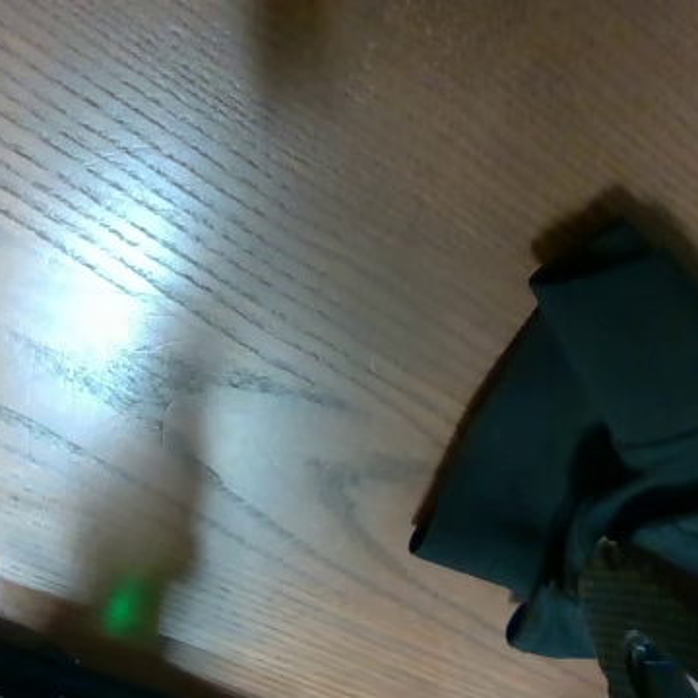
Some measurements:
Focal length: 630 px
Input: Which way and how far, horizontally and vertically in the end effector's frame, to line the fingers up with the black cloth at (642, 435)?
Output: 0.115 m right / 0.041 m down
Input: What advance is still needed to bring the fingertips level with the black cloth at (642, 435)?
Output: about 0.098 m
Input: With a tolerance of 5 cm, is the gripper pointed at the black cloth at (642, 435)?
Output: no
